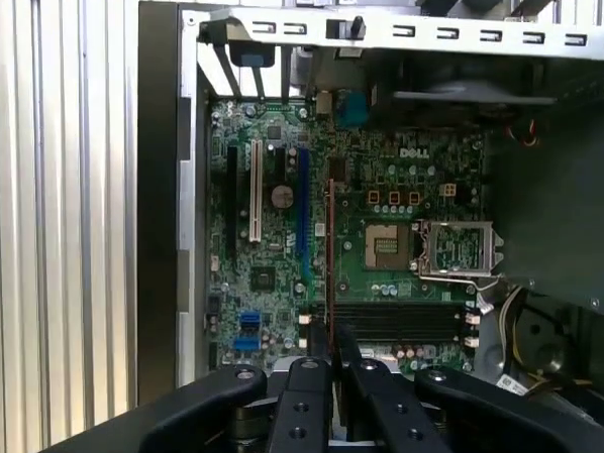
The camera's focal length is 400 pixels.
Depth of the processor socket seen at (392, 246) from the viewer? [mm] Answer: 362 millimetres
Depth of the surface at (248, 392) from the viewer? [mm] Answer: 103 millimetres
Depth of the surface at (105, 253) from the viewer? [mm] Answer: 364 millimetres
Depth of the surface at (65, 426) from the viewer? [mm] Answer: 369 millimetres
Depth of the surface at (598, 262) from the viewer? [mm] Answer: 237 millimetres
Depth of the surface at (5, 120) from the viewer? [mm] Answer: 353 millimetres
